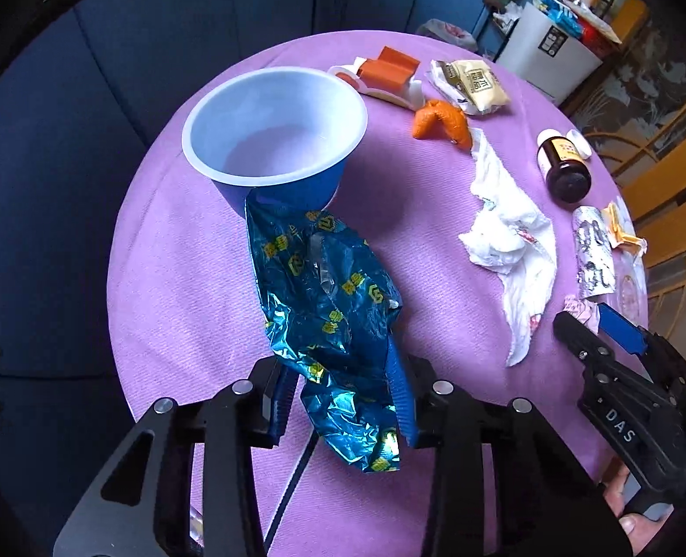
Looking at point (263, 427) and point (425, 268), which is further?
point (425, 268)

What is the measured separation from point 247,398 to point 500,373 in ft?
0.462

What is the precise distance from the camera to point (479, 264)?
0.494ft

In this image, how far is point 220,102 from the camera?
0.102m

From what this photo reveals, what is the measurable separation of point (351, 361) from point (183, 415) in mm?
69

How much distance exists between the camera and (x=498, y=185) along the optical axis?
0.503 feet

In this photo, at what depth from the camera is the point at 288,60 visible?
194 millimetres

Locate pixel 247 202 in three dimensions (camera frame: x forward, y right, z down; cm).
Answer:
(9.5, -3.6, -2.9)

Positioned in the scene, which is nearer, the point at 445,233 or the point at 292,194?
the point at 292,194

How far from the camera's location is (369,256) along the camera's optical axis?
0.398 feet

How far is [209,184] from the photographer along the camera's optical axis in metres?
0.149

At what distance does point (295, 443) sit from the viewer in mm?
116

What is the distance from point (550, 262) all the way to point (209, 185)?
23.3 centimetres

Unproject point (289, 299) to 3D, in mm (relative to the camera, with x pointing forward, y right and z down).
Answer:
(99, -20, 8)

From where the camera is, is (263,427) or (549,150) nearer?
(263,427)

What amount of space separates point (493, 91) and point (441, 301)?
0.215 m

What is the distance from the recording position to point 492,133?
18.9 centimetres

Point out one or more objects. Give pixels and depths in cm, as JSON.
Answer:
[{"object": "crinkled blue foil wrapper", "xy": [327, 308], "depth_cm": 10.8}, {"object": "blue cup", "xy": [274, 133], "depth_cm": 14.2}]
